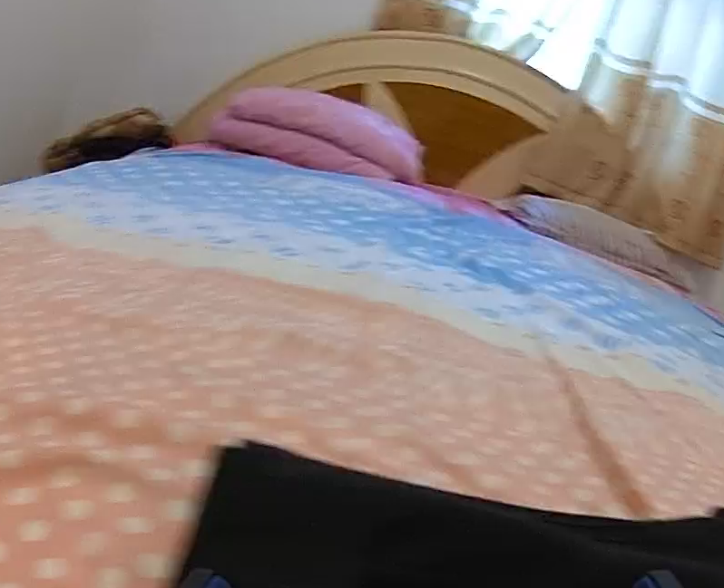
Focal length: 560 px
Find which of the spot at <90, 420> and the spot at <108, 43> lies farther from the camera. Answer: spot at <108, 43>
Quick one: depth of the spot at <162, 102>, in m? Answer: 1.89
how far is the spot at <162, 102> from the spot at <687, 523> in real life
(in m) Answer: 2.08
